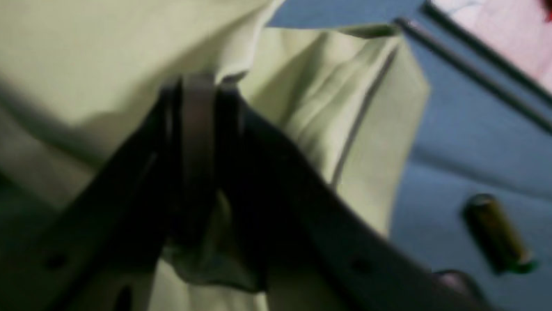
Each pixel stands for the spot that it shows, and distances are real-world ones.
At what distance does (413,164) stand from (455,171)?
30mm

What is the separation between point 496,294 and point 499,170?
0.235 feet

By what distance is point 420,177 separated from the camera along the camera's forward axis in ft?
0.749

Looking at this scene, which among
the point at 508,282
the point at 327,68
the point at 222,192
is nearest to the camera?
the point at 222,192

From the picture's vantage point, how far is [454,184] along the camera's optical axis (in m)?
0.238

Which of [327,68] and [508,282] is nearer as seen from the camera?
[327,68]

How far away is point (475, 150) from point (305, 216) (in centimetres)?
20.7

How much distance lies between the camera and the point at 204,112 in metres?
0.097

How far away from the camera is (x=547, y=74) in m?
0.273

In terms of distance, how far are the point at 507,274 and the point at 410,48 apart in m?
0.145

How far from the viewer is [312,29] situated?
199 mm

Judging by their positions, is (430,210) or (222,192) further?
(430,210)

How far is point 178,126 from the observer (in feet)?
0.314

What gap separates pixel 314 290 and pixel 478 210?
0.205 meters

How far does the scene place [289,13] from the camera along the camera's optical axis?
0.644 ft

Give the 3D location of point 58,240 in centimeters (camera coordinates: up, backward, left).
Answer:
(-1.4, -5.8, 3.5)

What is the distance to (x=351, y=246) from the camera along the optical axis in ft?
0.212

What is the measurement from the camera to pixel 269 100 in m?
0.182

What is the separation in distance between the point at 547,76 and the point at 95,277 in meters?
0.303

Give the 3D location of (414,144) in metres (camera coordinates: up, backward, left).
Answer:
(0.007, -0.227, -0.074)

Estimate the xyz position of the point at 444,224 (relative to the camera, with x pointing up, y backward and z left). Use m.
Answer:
(-0.037, -0.235, -0.091)

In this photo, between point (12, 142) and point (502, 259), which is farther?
point (502, 259)

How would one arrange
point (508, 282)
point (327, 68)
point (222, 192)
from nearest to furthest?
point (222, 192) → point (327, 68) → point (508, 282)
